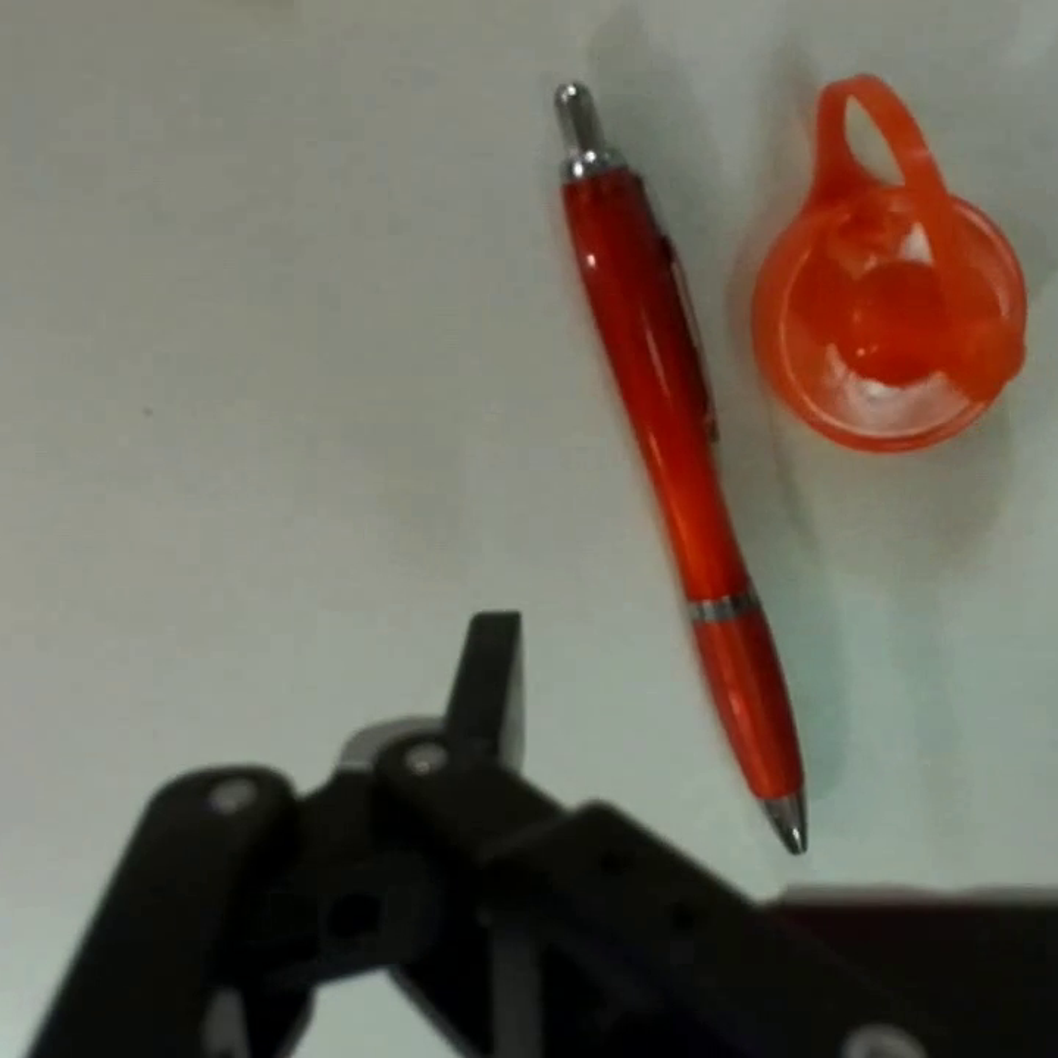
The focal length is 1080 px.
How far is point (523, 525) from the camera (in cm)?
18.3
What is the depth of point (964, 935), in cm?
9.1
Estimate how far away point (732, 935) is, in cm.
8.2
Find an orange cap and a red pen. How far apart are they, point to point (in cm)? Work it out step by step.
Orange cap: at (889, 332), depth ≈ 16.4 cm
Red pen: at (682, 456), depth ≈ 17.3 cm
Offset in the image plane ≈ 3.6 cm
Depth offset = 17.3 − 16.4 = 0.9 cm
Total distance = √(offset in the image plane² + depth offset²) = √(3.6² + 0.9²) = 3.7 cm
